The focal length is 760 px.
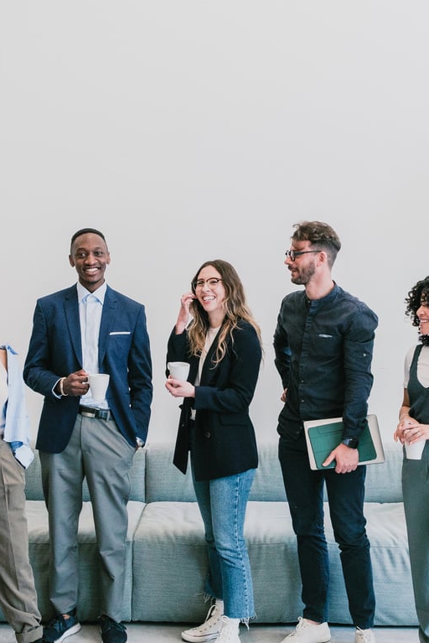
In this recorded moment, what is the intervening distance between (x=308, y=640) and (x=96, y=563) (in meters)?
0.94

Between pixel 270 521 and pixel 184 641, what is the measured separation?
65 cm

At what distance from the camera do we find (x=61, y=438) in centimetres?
302

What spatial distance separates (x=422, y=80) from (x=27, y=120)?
2.15 meters

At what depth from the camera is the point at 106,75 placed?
13.6ft

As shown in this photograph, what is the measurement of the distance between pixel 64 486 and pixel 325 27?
275 centimetres

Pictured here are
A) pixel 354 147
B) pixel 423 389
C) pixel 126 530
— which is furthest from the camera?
pixel 354 147

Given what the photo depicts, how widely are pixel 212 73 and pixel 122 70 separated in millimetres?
486

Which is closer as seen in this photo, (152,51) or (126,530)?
(126,530)

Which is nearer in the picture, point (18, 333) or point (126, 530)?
point (126, 530)

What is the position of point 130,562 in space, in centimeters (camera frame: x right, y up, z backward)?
(-36, -104, -330)

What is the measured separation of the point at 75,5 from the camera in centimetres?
415

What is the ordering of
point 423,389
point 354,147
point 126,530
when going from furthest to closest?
point 354,147
point 126,530
point 423,389

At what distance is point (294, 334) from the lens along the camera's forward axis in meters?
3.04

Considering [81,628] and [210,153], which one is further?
[210,153]

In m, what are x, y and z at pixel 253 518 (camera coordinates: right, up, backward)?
(0.18, -0.91, -3.53)

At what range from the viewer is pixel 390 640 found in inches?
124

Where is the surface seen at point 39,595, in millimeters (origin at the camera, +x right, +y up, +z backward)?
(-749, -1176, -3274)

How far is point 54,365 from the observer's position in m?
3.13

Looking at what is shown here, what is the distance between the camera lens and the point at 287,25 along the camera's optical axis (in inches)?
162

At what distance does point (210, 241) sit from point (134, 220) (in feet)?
1.41

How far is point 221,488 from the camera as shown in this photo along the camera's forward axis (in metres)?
2.95

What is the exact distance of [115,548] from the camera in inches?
122
